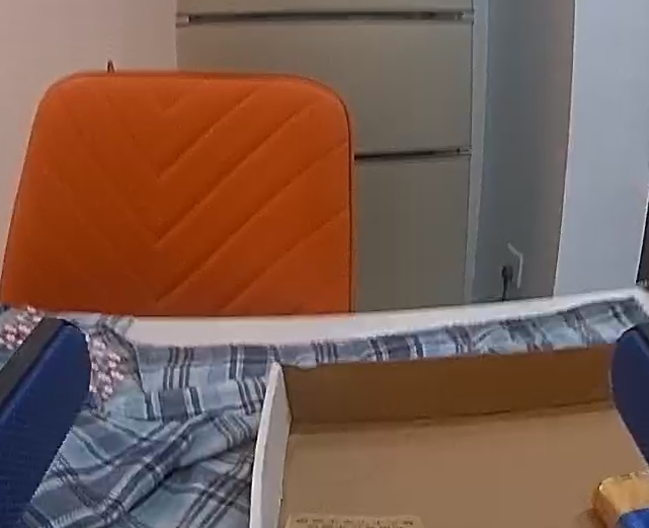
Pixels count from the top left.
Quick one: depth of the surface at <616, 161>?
around 48.2 inches

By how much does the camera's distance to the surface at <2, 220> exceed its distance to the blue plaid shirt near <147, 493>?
around 49.1 inches

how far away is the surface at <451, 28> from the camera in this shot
around 39.7 inches

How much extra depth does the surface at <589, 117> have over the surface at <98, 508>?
around 36.5 inches

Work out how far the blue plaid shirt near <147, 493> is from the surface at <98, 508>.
around 1.3 inches

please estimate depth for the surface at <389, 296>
around 46.4 inches

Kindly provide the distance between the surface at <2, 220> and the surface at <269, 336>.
around 53.8 inches

